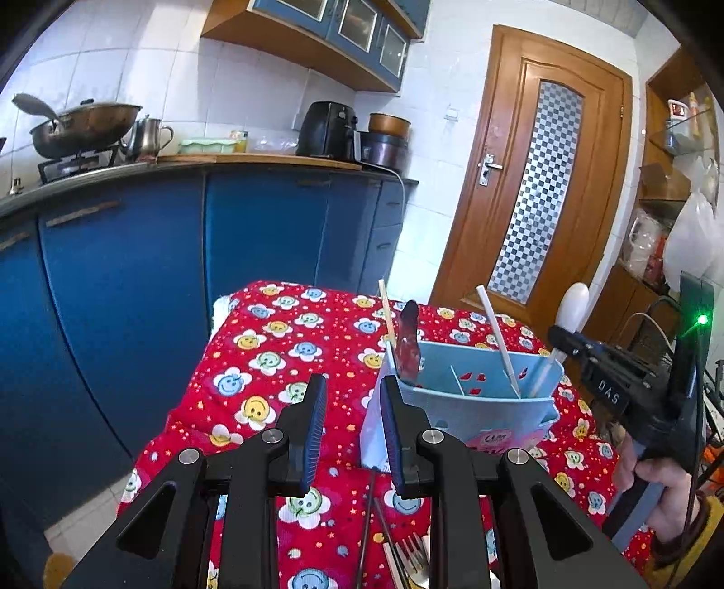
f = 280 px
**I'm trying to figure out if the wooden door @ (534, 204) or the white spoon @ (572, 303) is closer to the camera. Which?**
the white spoon

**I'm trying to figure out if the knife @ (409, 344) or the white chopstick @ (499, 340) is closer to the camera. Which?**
the knife

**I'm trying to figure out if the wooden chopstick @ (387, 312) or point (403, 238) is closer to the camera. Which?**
the wooden chopstick @ (387, 312)

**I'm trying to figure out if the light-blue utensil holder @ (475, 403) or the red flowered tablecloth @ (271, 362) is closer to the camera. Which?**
the light-blue utensil holder

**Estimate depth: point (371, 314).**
18.0 in

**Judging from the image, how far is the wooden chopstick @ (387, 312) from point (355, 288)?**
47.3 in

